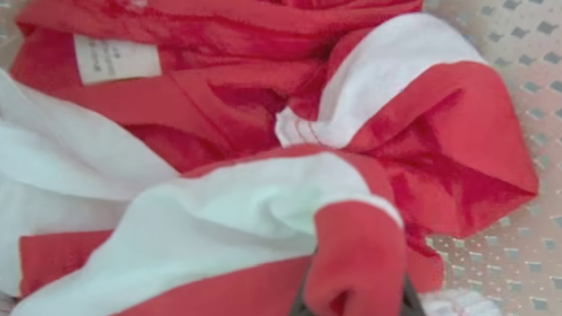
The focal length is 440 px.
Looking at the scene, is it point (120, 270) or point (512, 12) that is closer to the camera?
point (120, 270)

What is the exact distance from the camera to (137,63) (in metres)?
0.205

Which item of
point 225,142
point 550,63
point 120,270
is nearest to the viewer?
point 120,270

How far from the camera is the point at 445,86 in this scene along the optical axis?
0.160m

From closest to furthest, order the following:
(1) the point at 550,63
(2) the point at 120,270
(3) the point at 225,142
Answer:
(2) the point at 120,270 → (1) the point at 550,63 → (3) the point at 225,142

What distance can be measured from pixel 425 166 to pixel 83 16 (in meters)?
0.155

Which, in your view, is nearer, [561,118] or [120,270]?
[120,270]

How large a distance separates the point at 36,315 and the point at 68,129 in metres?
0.071

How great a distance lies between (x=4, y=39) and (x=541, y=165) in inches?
9.53

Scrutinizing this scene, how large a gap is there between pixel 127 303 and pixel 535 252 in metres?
0.160

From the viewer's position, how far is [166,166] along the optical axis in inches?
7.30

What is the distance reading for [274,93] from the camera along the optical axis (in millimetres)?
196

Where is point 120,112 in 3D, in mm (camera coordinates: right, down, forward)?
(-65, -18, 195)

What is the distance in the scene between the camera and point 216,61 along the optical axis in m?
0.201

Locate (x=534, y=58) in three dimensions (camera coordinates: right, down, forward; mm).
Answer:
(100, -40, 164)

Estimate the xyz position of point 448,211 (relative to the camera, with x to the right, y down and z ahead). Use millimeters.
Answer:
(70, 22, 175)

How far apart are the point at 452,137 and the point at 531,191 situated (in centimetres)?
4.7

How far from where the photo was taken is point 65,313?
0.144m

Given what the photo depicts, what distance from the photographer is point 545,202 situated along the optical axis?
17.6cm

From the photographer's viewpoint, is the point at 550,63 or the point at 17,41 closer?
the point at 550,63

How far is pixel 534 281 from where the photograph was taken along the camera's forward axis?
16.7cm

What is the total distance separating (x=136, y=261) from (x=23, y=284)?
7.4cm

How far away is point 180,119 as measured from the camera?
0.631 ft
